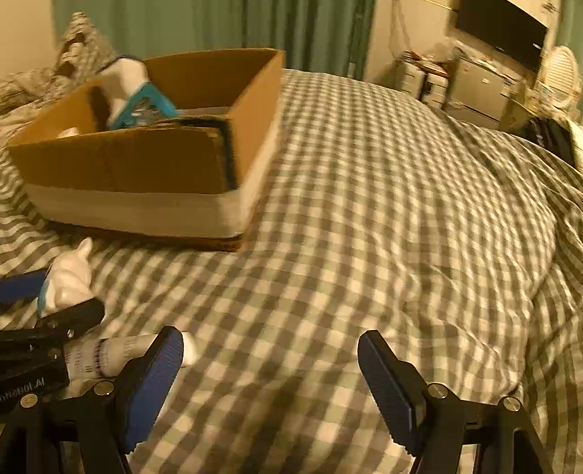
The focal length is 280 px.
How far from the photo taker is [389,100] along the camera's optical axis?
432 millimetres

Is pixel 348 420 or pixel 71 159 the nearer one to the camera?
pixel 348 420

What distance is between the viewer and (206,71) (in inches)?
10.46

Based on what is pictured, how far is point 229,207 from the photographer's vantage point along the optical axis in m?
0.18

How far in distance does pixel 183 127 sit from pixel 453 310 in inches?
8.59

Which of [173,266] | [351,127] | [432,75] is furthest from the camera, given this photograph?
[432,75]

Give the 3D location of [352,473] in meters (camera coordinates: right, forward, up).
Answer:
(0.030, 0.093, -0.105)

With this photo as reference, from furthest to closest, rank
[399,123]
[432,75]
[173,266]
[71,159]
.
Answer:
[432,75], [399,123], [173,266], [71,159]

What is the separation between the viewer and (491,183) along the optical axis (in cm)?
31.1

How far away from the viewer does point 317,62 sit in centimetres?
184.7

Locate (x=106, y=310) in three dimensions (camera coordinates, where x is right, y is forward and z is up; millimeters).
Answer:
(-135, 172, -52)

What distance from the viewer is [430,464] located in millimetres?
44

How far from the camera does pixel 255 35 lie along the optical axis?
1740 millimetres

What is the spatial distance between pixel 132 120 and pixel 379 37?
6.731 feet

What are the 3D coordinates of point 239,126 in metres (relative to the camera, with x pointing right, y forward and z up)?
(-0.028, 0.149, 0.062)

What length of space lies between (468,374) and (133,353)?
21.0 centimetres

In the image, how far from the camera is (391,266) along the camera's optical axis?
20.5cm

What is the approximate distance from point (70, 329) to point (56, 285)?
0.04 meters

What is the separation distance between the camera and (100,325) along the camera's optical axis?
0.16m

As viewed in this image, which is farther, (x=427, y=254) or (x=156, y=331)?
(x=427, y=254)

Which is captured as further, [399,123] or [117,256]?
[399,123]

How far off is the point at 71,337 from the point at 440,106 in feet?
6.32

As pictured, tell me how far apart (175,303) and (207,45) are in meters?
1.70
